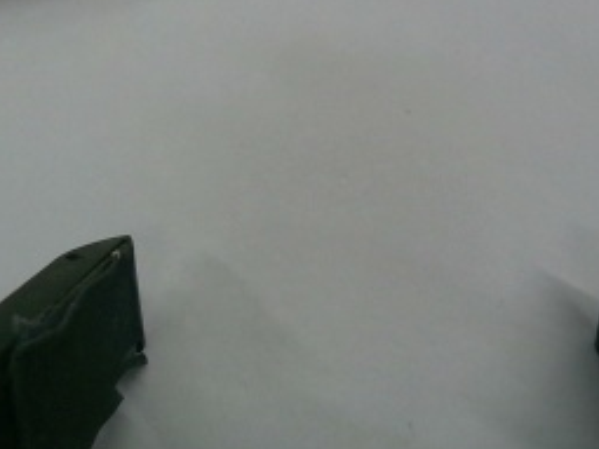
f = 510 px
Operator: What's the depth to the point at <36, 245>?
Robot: Estimated at 11.6 centimetres.
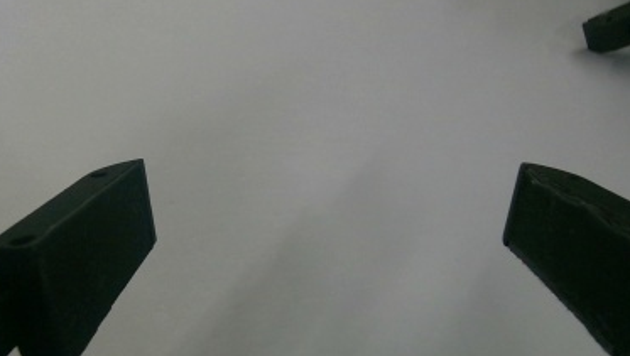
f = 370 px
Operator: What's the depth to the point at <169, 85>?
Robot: Estimated at 20.0 centimetres.
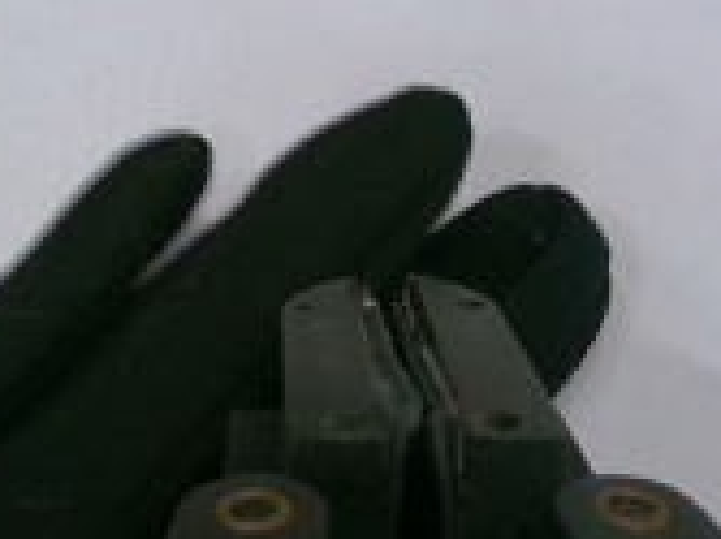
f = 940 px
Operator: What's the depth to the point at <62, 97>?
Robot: Estimated at 17.8 centimetres.
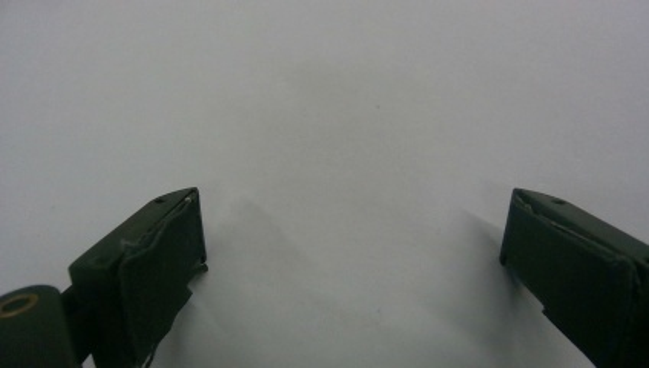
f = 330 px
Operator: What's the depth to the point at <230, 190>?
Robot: Estimated at 11.3 centimetres.
